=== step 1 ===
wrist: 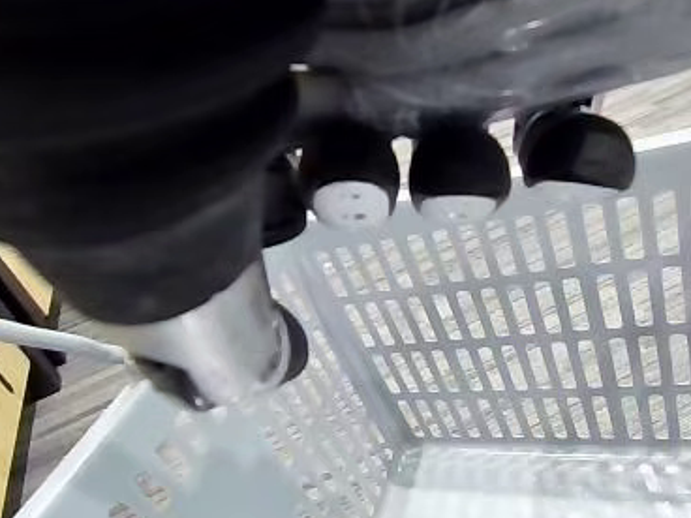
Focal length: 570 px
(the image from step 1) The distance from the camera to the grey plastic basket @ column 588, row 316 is 327 mm.
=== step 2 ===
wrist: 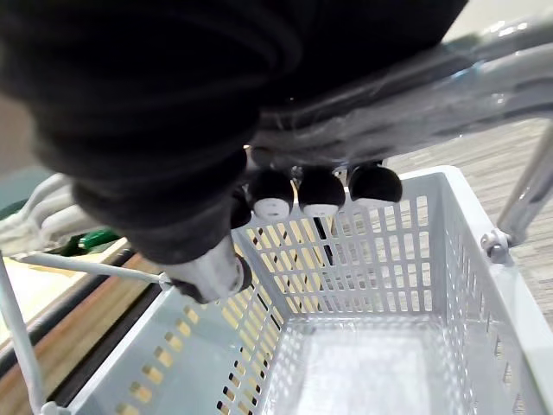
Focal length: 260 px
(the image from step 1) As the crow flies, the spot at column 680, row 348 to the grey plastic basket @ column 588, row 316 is 50 mm.
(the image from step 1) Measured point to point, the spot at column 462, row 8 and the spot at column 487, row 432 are 344 mm apart.
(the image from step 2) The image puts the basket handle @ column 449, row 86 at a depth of 63 mm.
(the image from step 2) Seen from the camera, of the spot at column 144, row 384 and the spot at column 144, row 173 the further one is the spot at column 144, row 384.
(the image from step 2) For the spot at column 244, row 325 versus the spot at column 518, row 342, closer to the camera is the spot at column 518, row 342.
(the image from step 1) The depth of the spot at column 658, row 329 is 316 mm.
